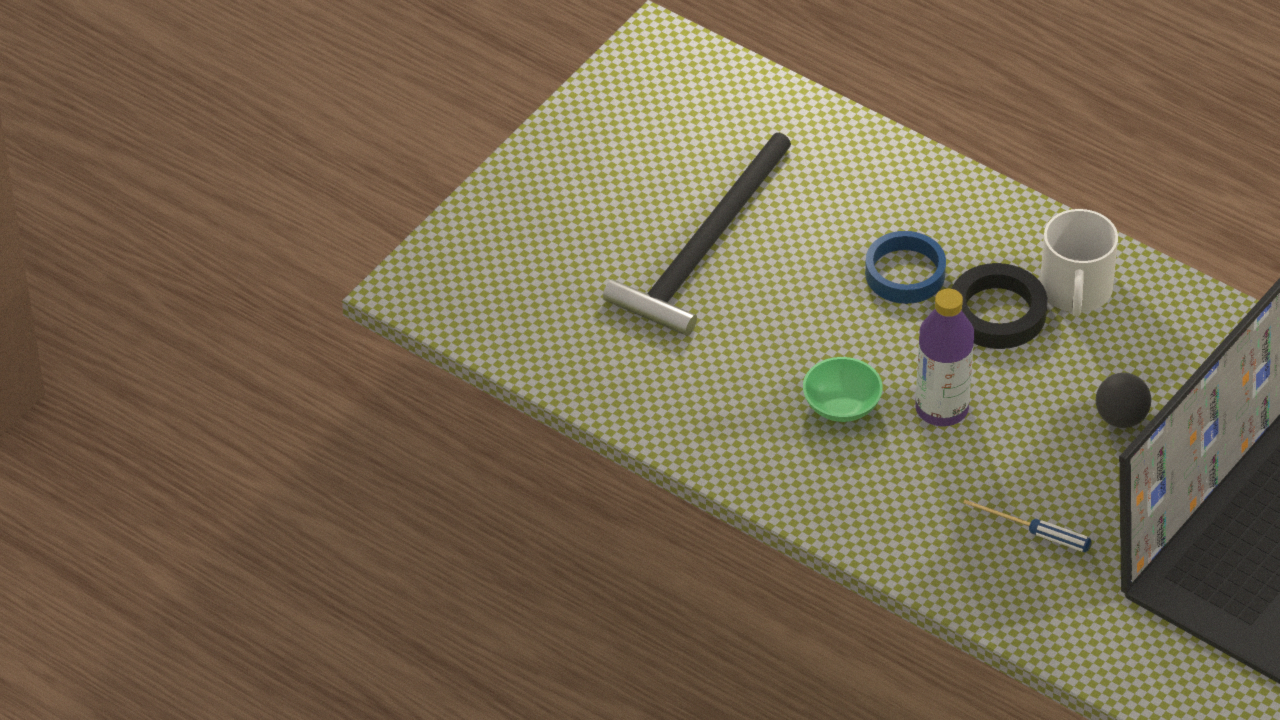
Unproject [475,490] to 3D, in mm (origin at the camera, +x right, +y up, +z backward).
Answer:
(-212, -168, -5942)

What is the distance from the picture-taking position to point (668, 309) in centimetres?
526.5

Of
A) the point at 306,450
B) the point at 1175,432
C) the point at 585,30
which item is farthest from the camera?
the point at 585,30

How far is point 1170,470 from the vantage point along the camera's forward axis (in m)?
4.967

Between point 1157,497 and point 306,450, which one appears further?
point 306,450

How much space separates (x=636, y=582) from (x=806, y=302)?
66.6cm

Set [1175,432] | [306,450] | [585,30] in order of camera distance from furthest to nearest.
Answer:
1. [585,30]
2. [306,450]
3. [1175,432]

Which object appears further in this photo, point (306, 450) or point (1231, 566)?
point (306, 450)

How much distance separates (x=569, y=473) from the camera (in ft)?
19.552

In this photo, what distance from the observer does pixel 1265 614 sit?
498.3cm

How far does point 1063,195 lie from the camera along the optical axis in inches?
247.32

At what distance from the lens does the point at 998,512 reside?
5.082m

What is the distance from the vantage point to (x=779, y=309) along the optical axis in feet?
17.388

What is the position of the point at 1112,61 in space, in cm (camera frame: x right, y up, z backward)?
(66.3, 41.9, -645.3)

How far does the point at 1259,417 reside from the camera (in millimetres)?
5117

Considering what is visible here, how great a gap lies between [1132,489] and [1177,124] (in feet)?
5.104

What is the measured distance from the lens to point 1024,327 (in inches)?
206.54

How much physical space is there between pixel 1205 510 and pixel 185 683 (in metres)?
1.380

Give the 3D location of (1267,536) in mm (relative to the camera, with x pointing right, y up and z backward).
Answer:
(689, -194, -5054)

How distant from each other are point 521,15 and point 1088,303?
1.477m

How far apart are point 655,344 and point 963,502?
0.419 meters

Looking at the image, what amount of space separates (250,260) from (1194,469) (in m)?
1.662

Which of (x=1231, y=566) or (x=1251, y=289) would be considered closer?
(x=1231, y=566)
